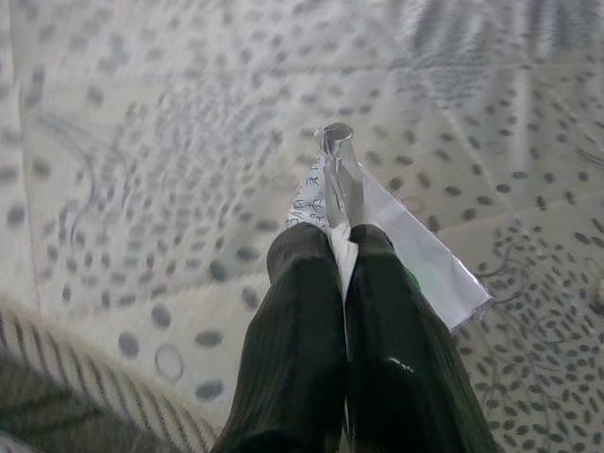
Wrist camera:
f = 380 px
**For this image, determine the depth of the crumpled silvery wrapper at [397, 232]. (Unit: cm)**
13.8

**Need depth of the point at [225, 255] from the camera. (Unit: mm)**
137

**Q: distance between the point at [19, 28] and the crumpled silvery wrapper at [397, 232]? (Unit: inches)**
7.1

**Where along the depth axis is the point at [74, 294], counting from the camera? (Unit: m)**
0.120

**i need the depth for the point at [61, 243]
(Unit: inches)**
5.0

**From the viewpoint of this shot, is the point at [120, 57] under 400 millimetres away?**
Yep.

